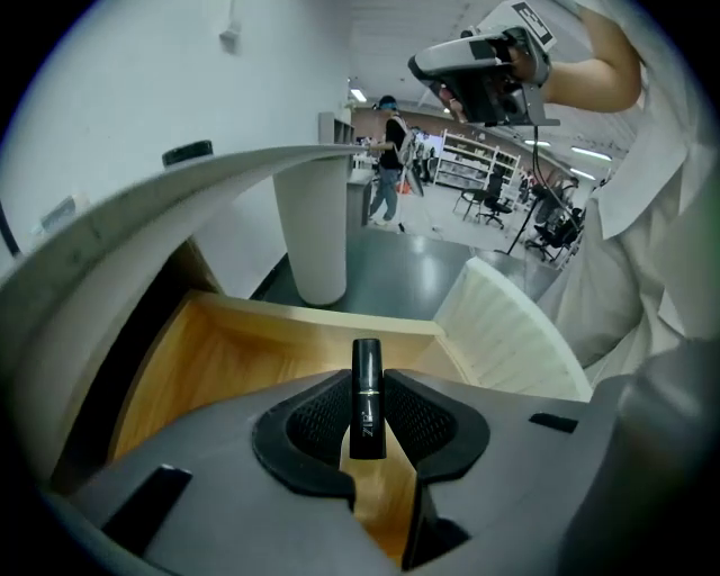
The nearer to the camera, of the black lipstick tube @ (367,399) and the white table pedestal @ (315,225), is the black lipstick tube.
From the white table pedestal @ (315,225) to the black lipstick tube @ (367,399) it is 622 millimetres.
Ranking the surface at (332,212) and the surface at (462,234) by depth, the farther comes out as the surface at (462,234).
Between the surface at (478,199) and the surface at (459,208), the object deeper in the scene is the surface at (459,208).
